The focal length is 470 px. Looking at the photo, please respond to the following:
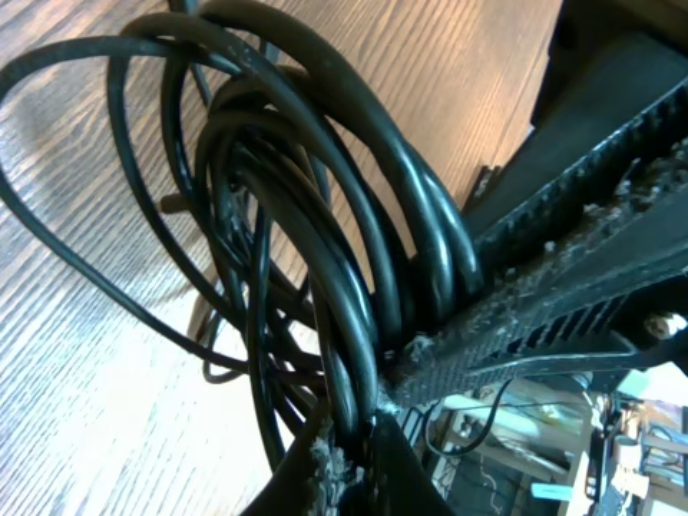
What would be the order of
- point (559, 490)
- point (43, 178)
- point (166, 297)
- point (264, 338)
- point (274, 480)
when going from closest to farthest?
point (274, 480) < point (264, 338) < point (43, 178) < point (166, 297) < point (559, 490)

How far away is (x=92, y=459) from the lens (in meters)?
0.22

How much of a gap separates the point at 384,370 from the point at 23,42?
18.9 centimetres

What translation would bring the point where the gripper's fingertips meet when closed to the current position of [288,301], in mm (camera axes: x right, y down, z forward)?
(-17, -22, 33)

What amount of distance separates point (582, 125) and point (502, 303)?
3.8cm

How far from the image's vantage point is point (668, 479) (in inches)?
73.84

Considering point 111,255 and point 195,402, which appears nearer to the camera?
point 111,255

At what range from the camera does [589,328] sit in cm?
9.7

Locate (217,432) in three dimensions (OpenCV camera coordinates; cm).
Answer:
(-7.4, 10.2, 27.4)

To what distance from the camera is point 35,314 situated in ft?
0.64

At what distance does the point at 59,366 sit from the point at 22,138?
96 mm

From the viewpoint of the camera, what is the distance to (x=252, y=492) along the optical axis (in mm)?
303

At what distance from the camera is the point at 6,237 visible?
184mm

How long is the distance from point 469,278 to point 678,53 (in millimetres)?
58

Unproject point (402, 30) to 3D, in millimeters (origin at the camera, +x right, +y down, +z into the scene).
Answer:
(44, -170, 347)

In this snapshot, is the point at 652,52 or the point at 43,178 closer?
the point at 652,52

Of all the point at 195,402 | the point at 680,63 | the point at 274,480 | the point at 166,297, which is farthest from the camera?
the point at 195,402

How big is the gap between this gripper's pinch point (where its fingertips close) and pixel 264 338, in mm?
42

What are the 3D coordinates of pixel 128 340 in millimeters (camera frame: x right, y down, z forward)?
(-103, 40, 226)

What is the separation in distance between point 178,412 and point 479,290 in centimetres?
22.0

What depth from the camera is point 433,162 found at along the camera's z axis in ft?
1.33

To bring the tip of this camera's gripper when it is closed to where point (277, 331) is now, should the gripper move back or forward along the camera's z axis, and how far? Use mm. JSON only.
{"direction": "forward", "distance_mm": 33}

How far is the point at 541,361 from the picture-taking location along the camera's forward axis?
96 millimetres

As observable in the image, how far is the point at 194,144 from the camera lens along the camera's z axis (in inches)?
9.33

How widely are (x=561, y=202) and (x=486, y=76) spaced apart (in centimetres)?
42.1

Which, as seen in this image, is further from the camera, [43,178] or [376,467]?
[43,178]

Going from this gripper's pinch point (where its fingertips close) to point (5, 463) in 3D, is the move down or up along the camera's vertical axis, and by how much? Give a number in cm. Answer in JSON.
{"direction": "down", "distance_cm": 5.1}
